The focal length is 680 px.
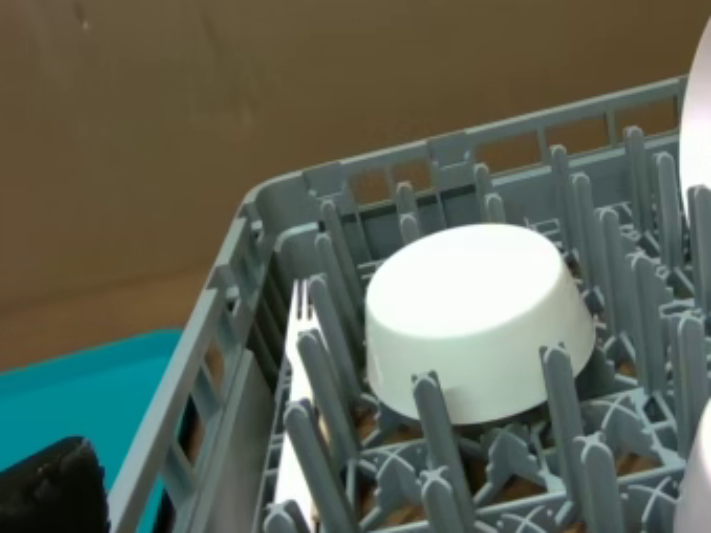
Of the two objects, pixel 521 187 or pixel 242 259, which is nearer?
pixel 242 259

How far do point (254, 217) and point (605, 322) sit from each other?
245 mm

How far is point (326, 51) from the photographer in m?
0.566

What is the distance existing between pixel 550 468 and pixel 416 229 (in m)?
0.195

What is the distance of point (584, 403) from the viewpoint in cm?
32.3

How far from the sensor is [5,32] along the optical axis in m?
0.577

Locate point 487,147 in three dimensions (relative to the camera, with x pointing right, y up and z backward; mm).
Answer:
(105, 94, -526)

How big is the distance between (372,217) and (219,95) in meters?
0.186

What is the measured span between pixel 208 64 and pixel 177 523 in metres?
0.406

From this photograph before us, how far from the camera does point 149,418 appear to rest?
0.285m

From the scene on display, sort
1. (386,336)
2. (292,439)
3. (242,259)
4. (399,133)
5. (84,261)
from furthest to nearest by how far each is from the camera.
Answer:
(84,261)
(399,133)
(242,259)
(386,336)
(292,439)

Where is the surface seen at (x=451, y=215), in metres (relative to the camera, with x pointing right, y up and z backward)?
(0.073, 0.039, -0.503)

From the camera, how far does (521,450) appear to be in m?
0.304

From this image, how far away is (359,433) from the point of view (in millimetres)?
385

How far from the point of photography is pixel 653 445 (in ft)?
0.983

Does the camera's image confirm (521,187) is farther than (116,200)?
No

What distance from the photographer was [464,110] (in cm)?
58.1

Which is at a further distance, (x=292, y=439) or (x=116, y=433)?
(x=116, y=433)

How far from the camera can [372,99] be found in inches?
22.94

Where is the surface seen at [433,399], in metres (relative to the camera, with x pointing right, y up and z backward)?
(0.031, -0.052, -0.271)

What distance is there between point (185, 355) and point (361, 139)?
1.080 feet

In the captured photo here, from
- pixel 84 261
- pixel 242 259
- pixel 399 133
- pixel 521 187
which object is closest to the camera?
pixel 242 259

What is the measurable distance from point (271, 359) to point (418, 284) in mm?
135
